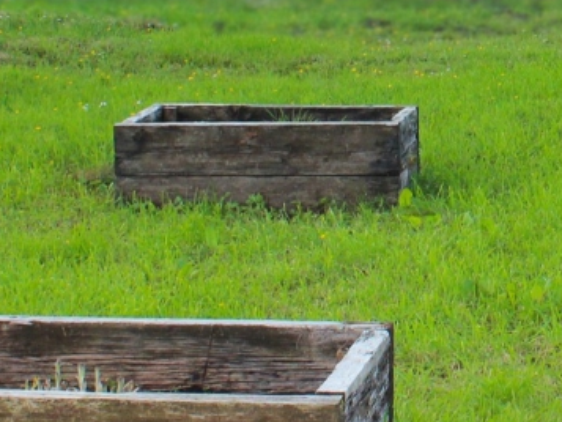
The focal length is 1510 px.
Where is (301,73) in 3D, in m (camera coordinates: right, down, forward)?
(0.15, -0.98, 10.78)

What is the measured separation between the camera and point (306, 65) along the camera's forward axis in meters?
11.1

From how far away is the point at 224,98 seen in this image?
969 centimetres

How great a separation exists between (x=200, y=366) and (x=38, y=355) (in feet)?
1.51

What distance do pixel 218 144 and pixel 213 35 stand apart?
501cm

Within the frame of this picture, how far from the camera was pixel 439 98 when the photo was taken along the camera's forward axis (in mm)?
9521

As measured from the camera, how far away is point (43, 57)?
11.4m

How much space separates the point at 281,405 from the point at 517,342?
6.97ft

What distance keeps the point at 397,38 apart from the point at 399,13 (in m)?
1.61

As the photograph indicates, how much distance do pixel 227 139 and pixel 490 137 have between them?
5.99 ft

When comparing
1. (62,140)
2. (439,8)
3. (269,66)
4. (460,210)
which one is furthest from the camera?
(439,8)

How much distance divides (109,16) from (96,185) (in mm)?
5529

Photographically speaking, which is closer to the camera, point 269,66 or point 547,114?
point 547,114

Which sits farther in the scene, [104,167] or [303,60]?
[303,60]

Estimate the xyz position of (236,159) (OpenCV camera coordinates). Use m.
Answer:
(-0.21, -0.25, 7.29)

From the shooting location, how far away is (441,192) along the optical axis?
291 inches

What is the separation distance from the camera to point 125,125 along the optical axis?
7353mm

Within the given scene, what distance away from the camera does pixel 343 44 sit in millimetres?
11913

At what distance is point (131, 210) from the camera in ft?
24.1

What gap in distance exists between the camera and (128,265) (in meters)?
6.49

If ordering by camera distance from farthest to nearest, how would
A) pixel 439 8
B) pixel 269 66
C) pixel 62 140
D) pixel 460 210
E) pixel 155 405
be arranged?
pixel 439 8, pixel 269 66, pixel 62 140, pixel 460 210, pixel 155 405

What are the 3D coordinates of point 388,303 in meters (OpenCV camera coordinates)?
(0.42, 0.36, 5.93)

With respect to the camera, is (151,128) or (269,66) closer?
(151,128)
